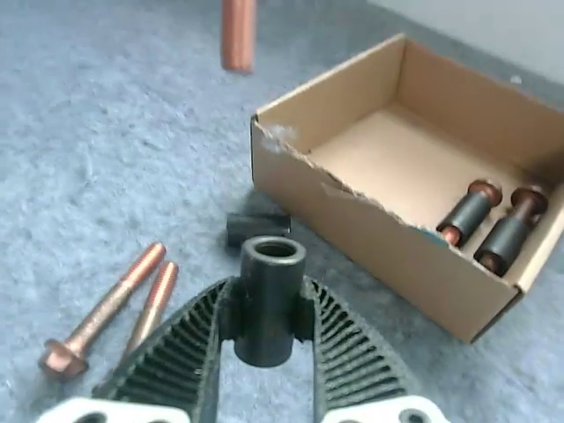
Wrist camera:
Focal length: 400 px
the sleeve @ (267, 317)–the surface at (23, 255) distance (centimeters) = 16.5
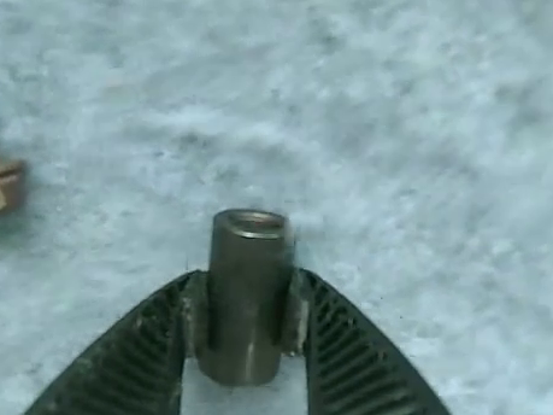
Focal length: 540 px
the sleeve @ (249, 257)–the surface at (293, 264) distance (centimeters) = 1.5
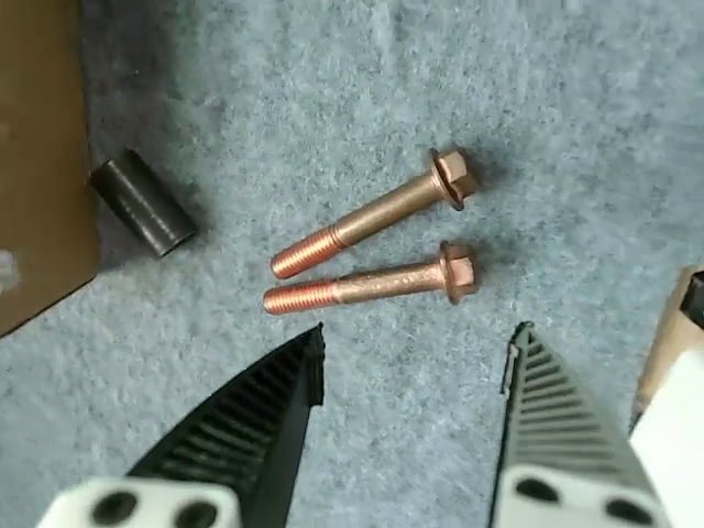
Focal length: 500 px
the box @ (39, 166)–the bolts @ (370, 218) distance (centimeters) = 10.2
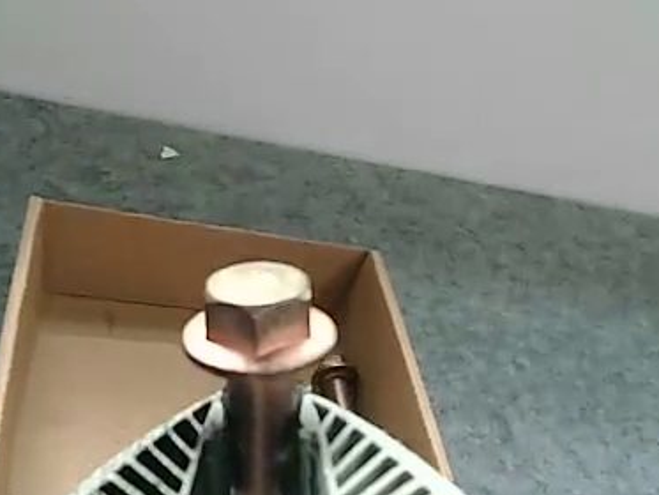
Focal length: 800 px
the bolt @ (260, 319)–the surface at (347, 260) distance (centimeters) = 25.8
